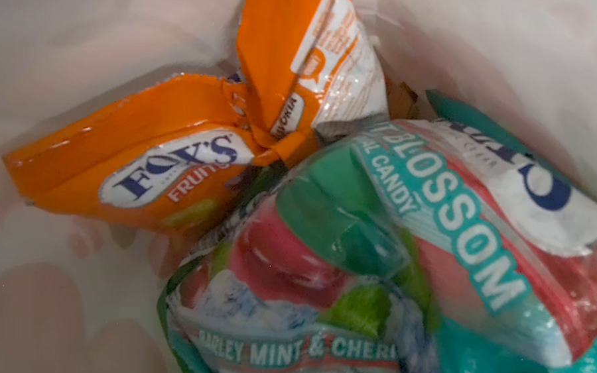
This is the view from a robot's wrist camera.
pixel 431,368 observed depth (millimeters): 109
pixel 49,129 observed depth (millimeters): 139
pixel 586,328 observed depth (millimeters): 92
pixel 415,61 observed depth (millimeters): 142
